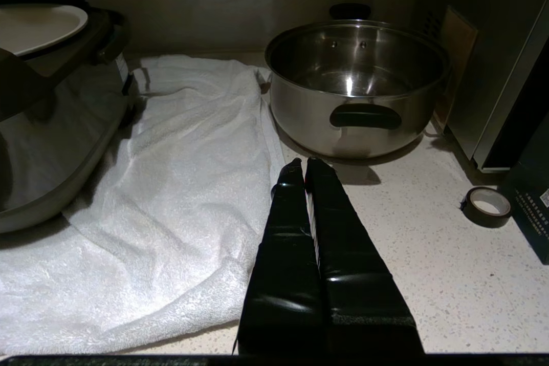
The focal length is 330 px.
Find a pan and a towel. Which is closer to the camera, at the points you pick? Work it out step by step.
Pan: at (357, 86), depth ≈ 55.3 cm
Towel: at (168, 201), depth ≈ 41.0 cm
Depths: 41.0 < 55.3
Closer to the camera: towel
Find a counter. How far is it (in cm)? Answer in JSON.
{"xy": [464, 284], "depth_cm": 33.2}
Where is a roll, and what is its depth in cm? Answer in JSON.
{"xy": [486, 205], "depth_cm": 40.0}
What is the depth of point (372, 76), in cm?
55.7
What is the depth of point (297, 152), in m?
0.476
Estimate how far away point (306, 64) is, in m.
0.550
